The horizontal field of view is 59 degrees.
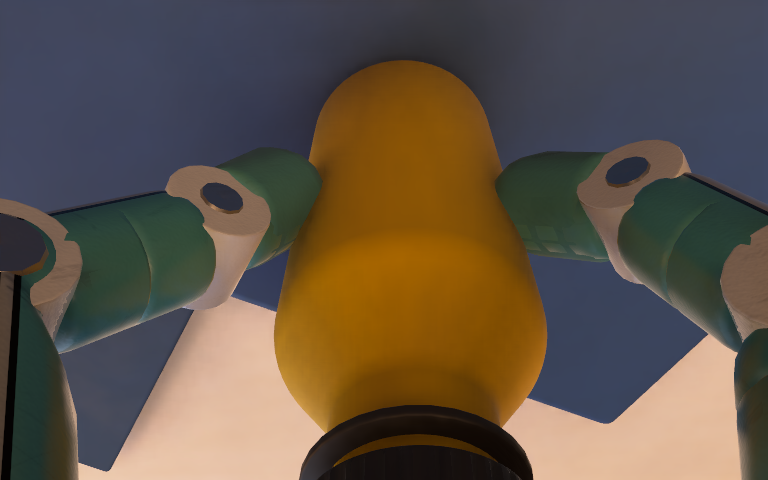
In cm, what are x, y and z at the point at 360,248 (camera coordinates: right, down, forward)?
(-0.3, 0.1, 9.8)

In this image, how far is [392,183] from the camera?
0.110 metres

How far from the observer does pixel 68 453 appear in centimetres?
6.5

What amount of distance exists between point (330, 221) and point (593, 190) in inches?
1.61

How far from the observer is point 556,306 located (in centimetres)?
21.6

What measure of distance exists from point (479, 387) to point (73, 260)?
0.174ft

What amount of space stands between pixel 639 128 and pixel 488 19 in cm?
5.3

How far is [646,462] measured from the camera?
0.302 metres

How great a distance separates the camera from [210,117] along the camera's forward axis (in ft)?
0.552

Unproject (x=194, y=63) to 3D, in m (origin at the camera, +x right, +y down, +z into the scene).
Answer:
(-0.044, -0.041, 0.160)

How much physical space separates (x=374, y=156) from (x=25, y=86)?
9.4 centimetres

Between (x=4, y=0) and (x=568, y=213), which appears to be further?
(x=4, y=0)

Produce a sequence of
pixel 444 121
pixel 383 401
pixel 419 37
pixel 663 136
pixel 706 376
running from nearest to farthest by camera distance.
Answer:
pixel 383 401
pixel 444 121
pixel 419 37
pixel 663 136
pixel 706 376

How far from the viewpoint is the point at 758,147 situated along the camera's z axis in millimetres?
187

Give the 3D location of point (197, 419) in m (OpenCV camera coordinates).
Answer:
(-0.079, 0.076, 0.290)

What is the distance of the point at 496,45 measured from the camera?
0.163 m

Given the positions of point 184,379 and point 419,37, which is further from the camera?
point 184,379

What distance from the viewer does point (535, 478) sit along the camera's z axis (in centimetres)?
30.8

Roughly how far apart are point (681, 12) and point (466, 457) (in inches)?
5.21

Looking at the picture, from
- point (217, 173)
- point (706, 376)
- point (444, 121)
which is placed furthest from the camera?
point (706, 376)

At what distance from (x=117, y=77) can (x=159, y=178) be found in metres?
0.028

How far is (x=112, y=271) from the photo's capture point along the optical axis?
8.3cm

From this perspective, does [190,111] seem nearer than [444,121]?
No
